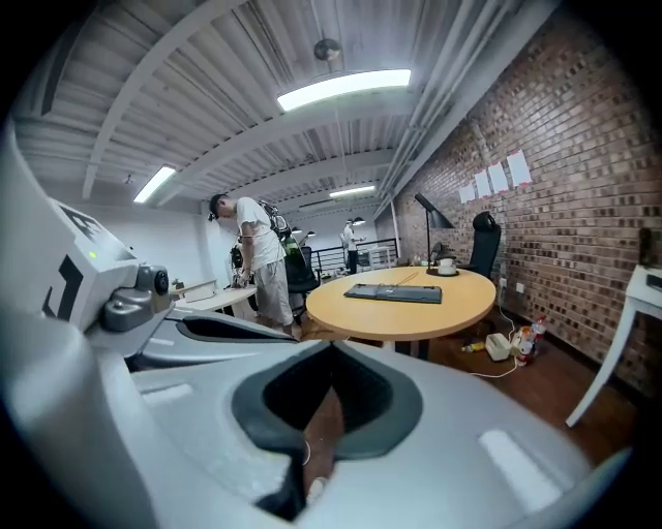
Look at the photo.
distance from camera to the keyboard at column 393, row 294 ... 0.63 meters.
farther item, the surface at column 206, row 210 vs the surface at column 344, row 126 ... The surface at column 206, row 210.
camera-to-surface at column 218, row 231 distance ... 4.11 meters.
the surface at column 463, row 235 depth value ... 1.86 meters.
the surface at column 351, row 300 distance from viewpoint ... 0.71 meters.
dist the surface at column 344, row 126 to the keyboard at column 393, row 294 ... 2.84 meters.
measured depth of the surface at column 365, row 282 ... 0.98 meters.
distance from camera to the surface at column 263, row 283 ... 1.37 meters.
